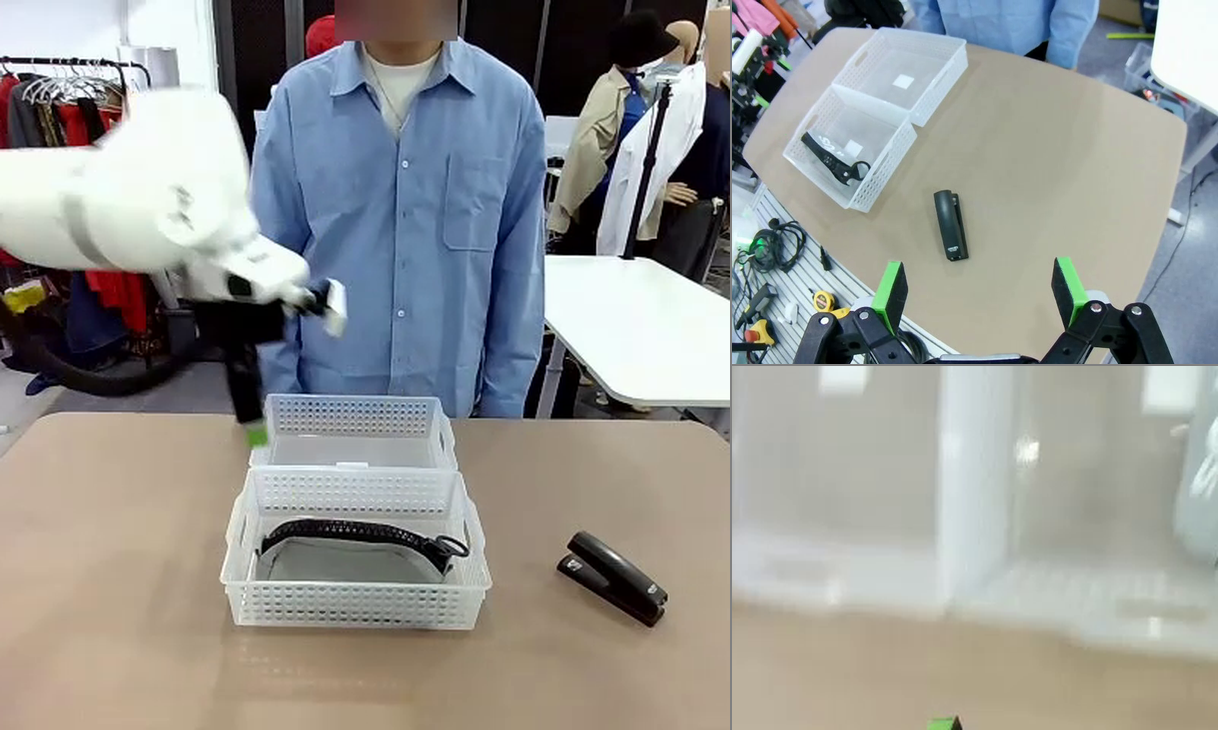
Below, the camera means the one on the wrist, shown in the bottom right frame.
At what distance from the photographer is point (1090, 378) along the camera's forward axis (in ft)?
1.046

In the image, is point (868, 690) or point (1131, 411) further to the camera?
point (868, 690)

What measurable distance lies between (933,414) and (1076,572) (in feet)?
0.426

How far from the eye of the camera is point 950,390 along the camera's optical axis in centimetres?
27.1

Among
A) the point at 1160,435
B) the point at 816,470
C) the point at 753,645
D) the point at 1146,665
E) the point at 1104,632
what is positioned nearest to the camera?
the point at 1104,632

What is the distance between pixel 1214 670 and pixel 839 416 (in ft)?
0.959

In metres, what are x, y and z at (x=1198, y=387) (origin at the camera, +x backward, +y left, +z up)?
(-0.302, -0.123, 0.092)

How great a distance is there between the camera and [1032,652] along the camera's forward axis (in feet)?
1.219

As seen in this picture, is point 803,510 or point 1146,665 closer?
point 1146,665

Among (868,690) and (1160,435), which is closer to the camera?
(1160,435)

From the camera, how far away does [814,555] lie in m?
0.370

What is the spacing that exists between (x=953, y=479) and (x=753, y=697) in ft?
0.967

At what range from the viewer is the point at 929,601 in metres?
0.303

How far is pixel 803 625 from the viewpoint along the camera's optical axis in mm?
422

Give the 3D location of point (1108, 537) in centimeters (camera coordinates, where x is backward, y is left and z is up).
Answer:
(-33.7, -7.8, 0.6)

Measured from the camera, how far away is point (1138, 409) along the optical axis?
0.315m

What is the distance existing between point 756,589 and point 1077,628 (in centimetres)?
19.0

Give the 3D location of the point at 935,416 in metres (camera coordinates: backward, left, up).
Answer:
(-0.352, 0.026, 0.081)

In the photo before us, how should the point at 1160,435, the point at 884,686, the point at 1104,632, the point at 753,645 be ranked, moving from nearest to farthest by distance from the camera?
1. the point at 1104,632
2. the point at 1160,435
3. the point at 884,686
4. the point at 753,645

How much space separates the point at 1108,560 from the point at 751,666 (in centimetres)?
30.0

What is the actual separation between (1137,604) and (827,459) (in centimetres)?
22.3

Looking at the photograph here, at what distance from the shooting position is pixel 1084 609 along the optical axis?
28.9 cm

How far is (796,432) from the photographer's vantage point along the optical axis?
38.4 centimetres
